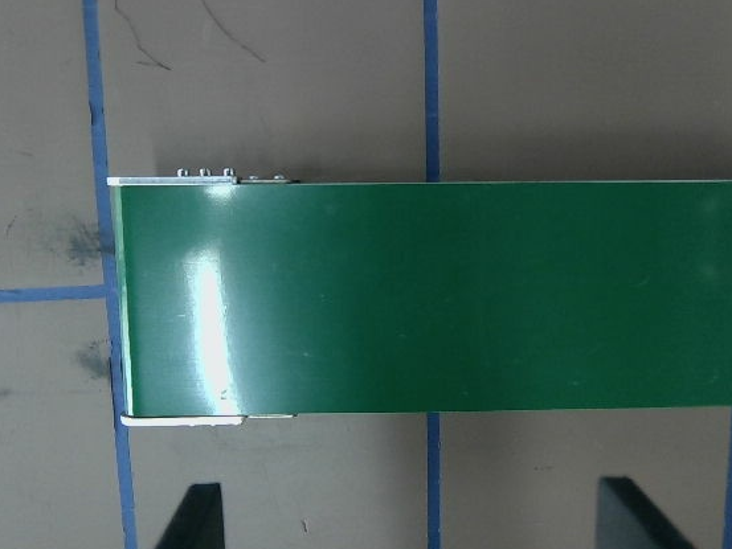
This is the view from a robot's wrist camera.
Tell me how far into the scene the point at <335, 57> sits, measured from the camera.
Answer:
Its depth is about 43.8 centimetres.
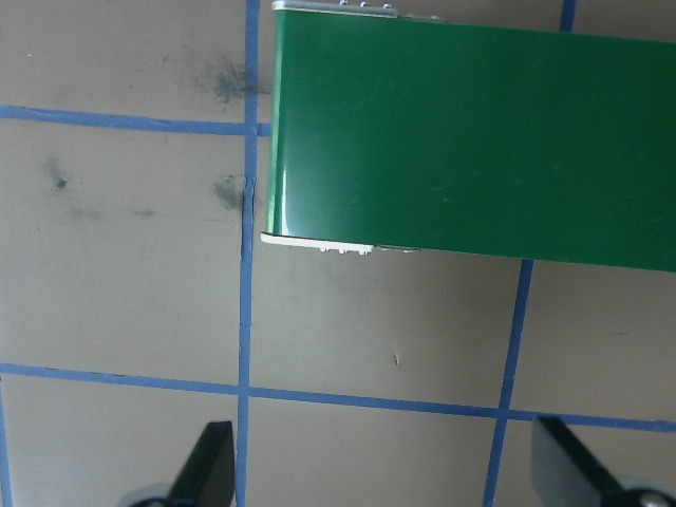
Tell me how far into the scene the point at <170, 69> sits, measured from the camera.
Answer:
Its depth is about 39.5 centimetres.
